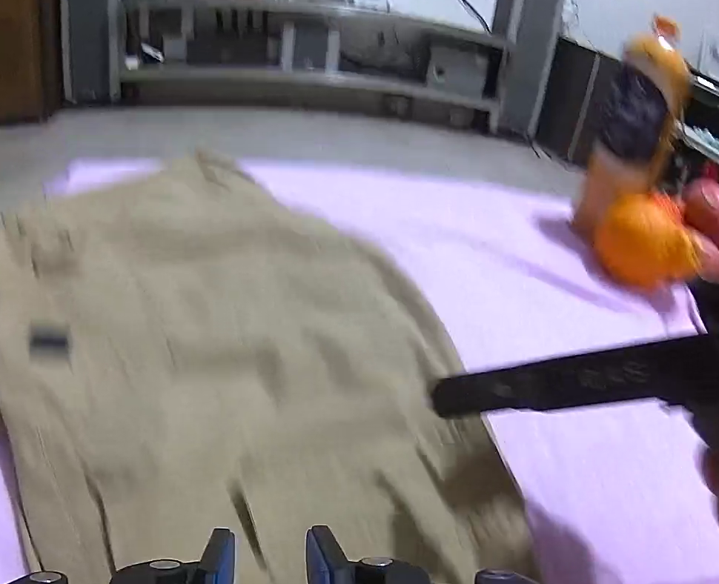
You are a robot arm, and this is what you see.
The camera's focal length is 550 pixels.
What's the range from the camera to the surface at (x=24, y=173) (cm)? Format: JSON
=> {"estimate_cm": 149.3}
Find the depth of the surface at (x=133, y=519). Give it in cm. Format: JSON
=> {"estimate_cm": 21.7}
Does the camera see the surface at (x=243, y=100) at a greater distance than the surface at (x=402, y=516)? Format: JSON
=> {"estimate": true}
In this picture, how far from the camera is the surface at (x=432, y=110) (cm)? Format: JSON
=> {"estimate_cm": 251.8}
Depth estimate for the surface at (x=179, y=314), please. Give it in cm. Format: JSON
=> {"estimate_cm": 32.9}
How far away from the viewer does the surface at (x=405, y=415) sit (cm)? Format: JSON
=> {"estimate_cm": 30.0}
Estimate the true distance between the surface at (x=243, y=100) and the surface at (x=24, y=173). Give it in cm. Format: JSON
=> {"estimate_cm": 110.5}
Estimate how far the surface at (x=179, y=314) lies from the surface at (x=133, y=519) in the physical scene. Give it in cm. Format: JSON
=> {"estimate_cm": 14.3}
